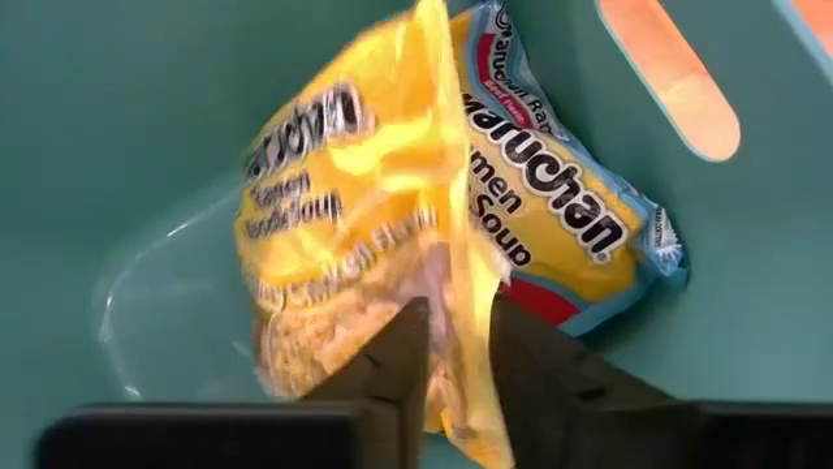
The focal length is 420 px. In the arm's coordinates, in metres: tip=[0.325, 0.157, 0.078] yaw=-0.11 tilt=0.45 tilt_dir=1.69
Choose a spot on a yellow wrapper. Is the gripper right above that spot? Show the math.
Yellow wrapper: pixel (458, 279)
Where the gripper would land: (458, 312)
Error right in the picture ~ 0.000 m
Error up in the picture ~ 0.008 m
Picture right, in the arm's axes = (cos(yaw), sin(yaw)) = (cos(-0.11), sin(-0.11)) = (0.994, -0.110)
Picture up, in the arm's axes = (-sin(yaw), cos(yaw)) = (0.110, 0.994)
Move = error right * picture right + error up * picture up = 0.000 * (0.994, -0.110) + 0.008 * (0.110, 0.994) = (0.001, 0.008) m
Target = tip + move = (0.325, 0.157) + (0.001, 0.008) = (0.326, 0.165) m
Length of the move = sqrt(0.001**2 + 0.008**2) = 0.008 m
Lined up (within 0.02 m)? 0.008 < 0.02, so yes
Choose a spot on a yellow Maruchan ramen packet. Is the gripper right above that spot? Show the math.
Yellow Maruchan ramen packet: pixel (353, 196)
Where the gripper would land: (458, 312)
Error right in the picture ~ -0.033 m
Error up in the picture ~ 0.035 m
Picture right, in the arm's axes = (cos(yaw), sin(yaw)) = (cos(-0.11), sin(-0.11)) = (0.994, -0.110)
Picture up, in the arm's axes = (-sin(yaw), cos(yaw)) = (0.110, 0.994)
Move = error right * picture right + error up * picture up = -0.033 * (0.994, -0.110) + 0.035 * (0.110, 0.994) = (-0.029, 0.038) m
Target = tip + move = (0.325, 0.157) + (-0.029, 0.038) = (0.296, 0.195) m
Length of the move = sqrt((-0.029)**2 + 0.038**2) = 0.048 m
Lined up (within 0.02 m)? 0.048 >= 0.02, so no
